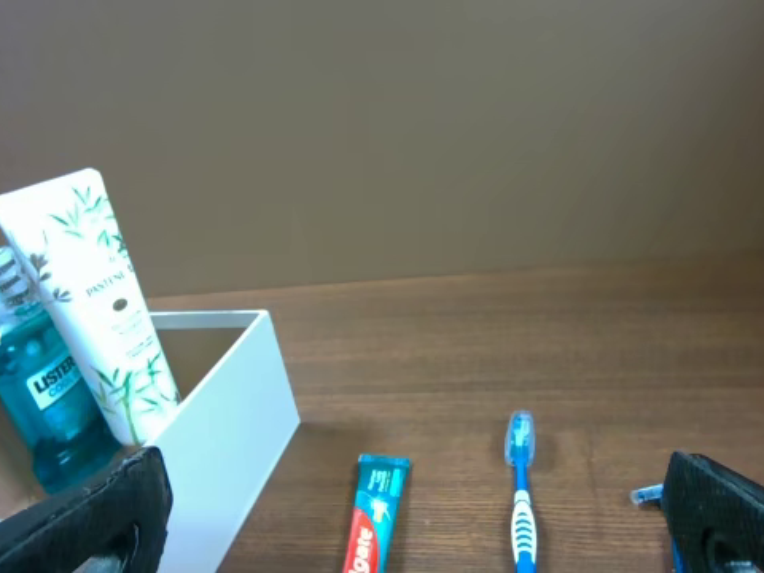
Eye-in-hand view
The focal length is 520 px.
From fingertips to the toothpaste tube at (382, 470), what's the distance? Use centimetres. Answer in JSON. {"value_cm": 25.8}
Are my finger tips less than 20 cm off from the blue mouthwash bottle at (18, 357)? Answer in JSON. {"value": false}
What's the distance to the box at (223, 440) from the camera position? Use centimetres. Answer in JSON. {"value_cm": 30.3}
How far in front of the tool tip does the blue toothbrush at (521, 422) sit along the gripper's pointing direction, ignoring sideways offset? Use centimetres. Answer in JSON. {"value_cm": 20.4}
